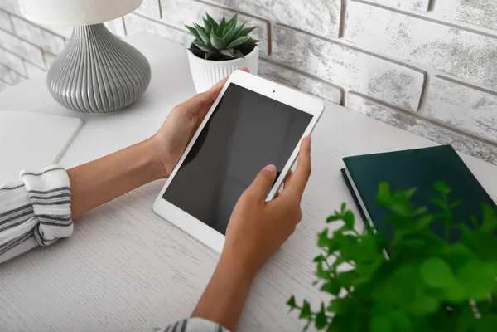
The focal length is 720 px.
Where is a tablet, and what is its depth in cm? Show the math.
Location: (234, 153)
Edges: (175, 225), (289, 89)
Size in pixels = √((289 - 175)² + (225 - 89)²) = 177 px
Real size ≈ 19.0 cm
Distance = focal length × real size / size in pixels = 720 × 19.0 / 177 = 77.3 cm
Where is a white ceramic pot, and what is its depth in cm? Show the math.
Location: (219, 69)
Edges: (191, 75), (258, 60)
Size in pixels = √((258 - 191)² + (75 - 60)²) = 69 px
Real size ≈ 8.3 cm
Distance = focal length × real size / size in pixels = 720 × 8.3 / 69 = 86.6 cm
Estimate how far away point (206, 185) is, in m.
0.770
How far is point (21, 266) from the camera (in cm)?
72.5
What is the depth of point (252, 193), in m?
0.706
